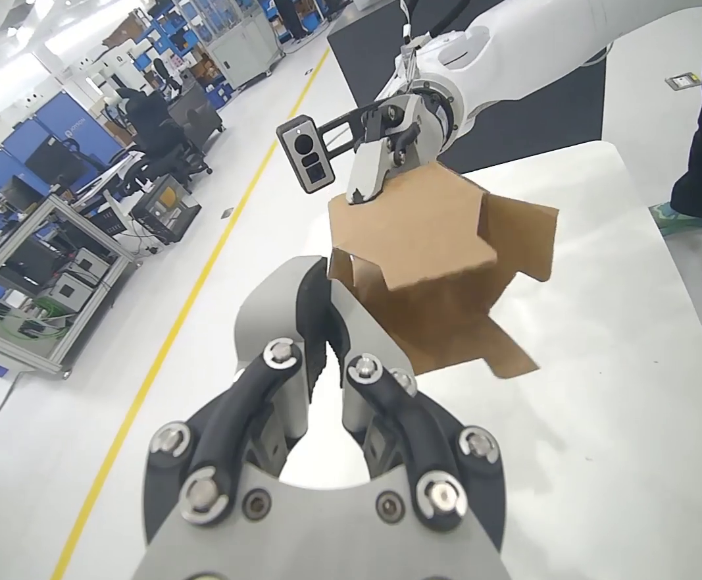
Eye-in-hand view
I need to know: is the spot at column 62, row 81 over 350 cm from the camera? Yep.
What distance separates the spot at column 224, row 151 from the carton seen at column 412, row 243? 423.4 cm.
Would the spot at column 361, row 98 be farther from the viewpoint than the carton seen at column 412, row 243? Yep.
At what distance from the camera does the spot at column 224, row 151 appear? 369.7 cm.
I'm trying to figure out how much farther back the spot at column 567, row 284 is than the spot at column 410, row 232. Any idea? 27.0 cm.
